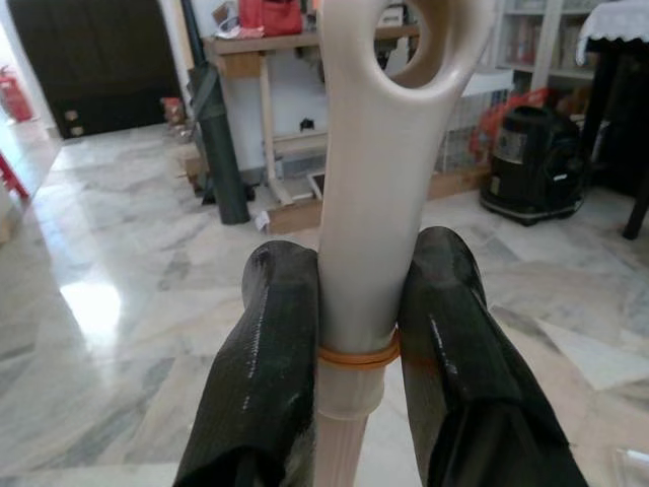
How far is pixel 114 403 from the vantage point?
102.7cm

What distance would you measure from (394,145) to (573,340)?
126.2 centimetres

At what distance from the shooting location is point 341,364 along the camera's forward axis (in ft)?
0.307

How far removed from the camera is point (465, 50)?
0.223 feet

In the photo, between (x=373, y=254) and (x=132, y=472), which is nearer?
(x=373, y=254)

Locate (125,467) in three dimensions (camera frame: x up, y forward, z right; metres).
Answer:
(-0.483, 0.884, -0.437)

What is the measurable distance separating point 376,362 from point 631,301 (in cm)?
144.8

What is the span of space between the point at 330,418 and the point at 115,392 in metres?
1.144

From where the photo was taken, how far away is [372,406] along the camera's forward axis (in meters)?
0.113

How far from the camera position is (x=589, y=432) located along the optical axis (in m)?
0.889

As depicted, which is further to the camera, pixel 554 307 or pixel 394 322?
pixel 554 307

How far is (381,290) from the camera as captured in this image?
0.084m

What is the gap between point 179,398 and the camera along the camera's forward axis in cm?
102.3

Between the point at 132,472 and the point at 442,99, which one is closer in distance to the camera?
the point at 442,99

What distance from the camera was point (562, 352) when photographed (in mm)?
1078

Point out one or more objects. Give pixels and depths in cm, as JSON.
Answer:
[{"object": "cream broom handle", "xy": [370, 183], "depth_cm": 7.2}]

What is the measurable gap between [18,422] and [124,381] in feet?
0.776

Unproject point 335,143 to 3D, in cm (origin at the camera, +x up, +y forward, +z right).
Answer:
(1.7, 7.2, 0.1)
